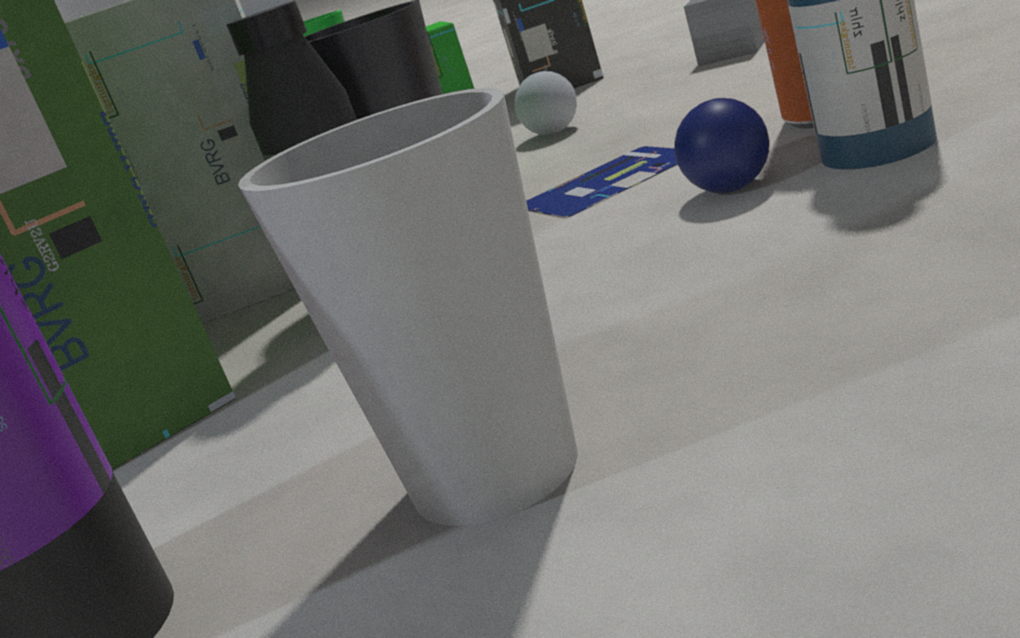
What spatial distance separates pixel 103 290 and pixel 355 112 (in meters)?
0.142

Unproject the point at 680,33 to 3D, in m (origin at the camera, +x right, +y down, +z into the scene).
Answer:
(0.142, -0.238, 0.885)

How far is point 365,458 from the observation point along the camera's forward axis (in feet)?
1.107

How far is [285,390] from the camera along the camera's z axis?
0.414 meters

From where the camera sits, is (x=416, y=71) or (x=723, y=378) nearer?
(x=723, y=378)

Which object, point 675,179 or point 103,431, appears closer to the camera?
point 103,431

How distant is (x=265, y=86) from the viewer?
0.429 meters

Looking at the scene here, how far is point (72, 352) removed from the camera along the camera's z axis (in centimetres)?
38.0

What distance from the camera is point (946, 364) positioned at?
280 millimetres

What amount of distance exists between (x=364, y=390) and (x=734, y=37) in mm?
530

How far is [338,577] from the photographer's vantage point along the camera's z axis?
27.8cm

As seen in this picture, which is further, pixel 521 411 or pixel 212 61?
pixel 212 61

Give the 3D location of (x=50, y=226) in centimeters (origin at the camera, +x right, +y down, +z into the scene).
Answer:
(-16.1, -3.2, 37.2)

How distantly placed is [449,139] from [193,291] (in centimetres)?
32.4

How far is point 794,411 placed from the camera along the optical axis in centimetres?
28.3

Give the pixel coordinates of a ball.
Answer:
[545, 103]

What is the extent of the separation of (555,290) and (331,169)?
14.7cm

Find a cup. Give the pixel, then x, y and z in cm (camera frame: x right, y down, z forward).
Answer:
(429, 297), at (-1.9, -0.5, 25.0)

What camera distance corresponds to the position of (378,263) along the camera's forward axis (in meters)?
0.245
